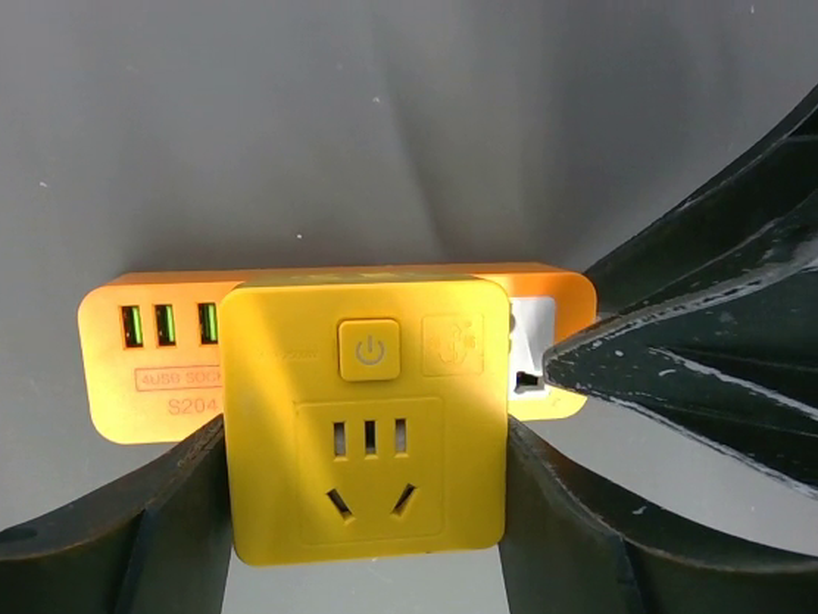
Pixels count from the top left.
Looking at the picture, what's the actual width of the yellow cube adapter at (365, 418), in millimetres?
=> 57
